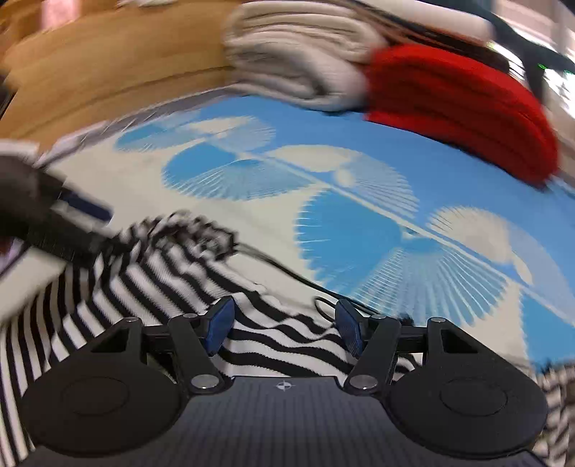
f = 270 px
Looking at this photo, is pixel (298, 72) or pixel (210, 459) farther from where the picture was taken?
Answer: pixel (298, 72)
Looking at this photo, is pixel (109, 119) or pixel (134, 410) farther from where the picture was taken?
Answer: pixel (109, 119)
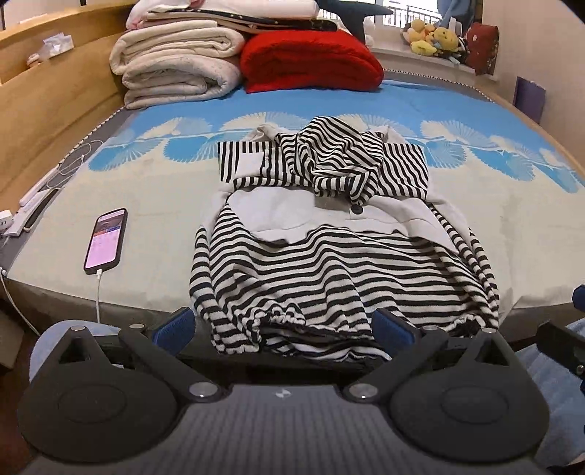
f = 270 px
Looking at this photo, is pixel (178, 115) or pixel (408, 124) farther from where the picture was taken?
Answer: pixel (178, 115)
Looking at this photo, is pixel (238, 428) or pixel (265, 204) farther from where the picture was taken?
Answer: pixel (265, 204)
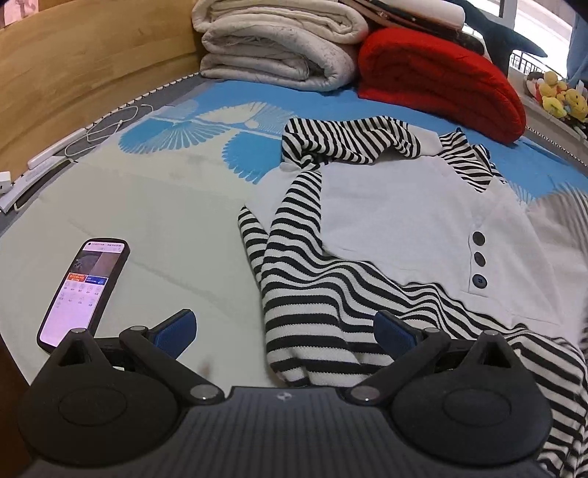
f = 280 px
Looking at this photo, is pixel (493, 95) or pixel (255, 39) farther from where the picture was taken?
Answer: pixel (255, 39)
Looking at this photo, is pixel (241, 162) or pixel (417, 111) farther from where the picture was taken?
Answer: pixel (417, 111)
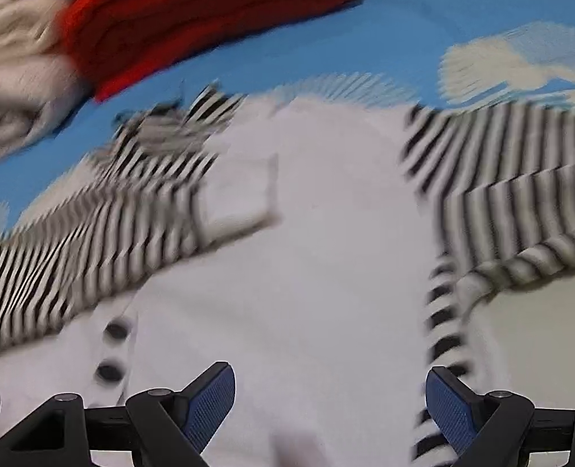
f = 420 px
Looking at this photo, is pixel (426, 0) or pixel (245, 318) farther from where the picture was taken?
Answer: pixel (426, 0)
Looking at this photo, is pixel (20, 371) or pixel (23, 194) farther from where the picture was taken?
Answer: pixel (23, 194)
